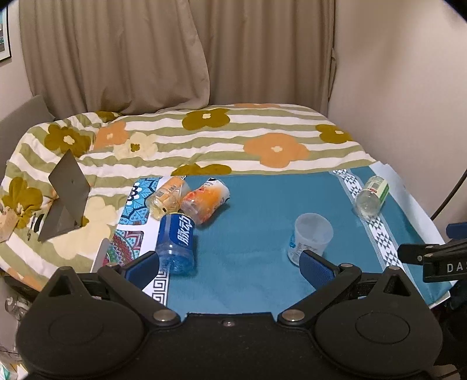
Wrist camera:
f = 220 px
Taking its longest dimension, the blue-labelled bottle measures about 0.10 metres.
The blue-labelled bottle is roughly 0.06 metres across.
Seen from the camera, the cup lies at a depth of 0.32 metres.
